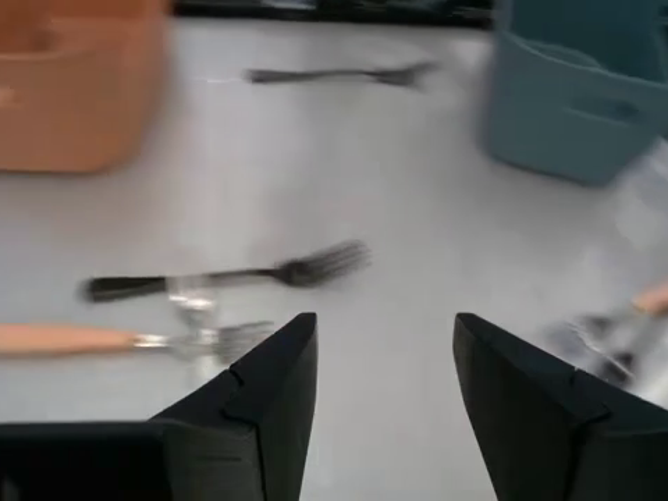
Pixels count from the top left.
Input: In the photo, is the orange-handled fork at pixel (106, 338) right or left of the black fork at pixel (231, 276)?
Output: left
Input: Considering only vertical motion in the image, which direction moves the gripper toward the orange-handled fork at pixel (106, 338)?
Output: down
